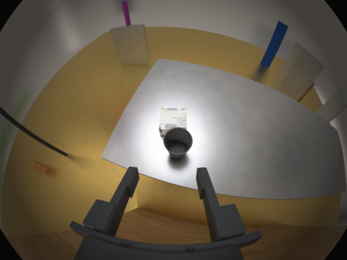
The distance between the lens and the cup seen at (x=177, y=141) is 41.7cm.
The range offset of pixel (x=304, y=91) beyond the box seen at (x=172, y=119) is 49.4cm.
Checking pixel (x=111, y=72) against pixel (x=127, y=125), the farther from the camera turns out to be pixel (x=111, y=72).
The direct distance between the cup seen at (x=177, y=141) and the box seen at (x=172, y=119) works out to 7.9cm.
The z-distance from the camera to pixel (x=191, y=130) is 44.3cm.
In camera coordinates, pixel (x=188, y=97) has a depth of 51.8cm.
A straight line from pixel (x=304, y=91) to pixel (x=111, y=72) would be 321.0cm long.
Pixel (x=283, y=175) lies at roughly 34.4cm from the camera.
